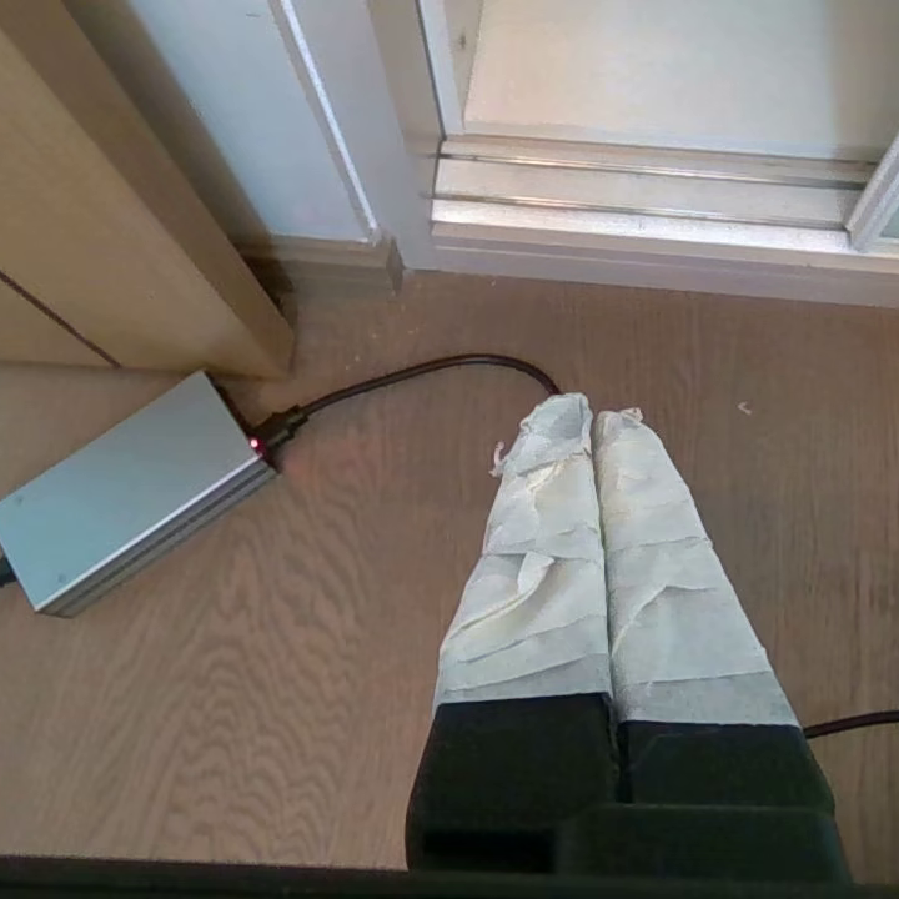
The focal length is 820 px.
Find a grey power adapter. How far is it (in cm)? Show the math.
Position in the image: (170, 470)
Endpoints: (15, 572), (240, 425)
Span in the image = √((240 - 15)² + (572 - 425)²) = 269 px
Real span ≈ 21.0 cm
Depth = focal length × real span / span in the image = 820 × 21.0 / 269 = 64.0 cm
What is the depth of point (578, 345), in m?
0.745
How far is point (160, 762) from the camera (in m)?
0.652
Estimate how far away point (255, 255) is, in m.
0.722
